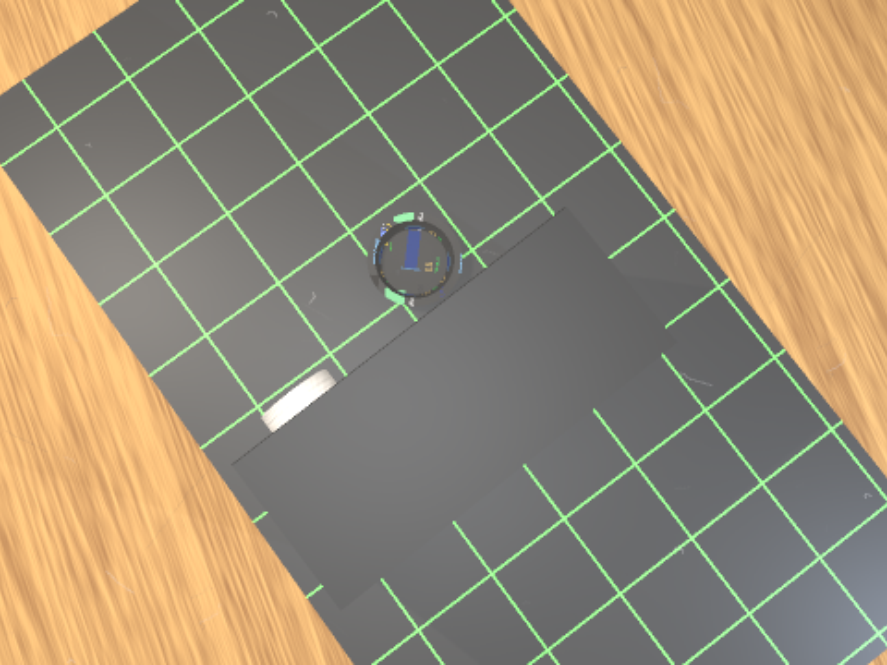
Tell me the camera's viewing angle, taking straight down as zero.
About 8°.
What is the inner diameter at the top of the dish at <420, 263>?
About 4.6 centimetres.
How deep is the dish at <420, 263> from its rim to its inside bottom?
About 0.8 centimetres.
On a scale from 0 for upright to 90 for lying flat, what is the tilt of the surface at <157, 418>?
About 90°.
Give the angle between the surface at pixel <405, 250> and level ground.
About 0°.
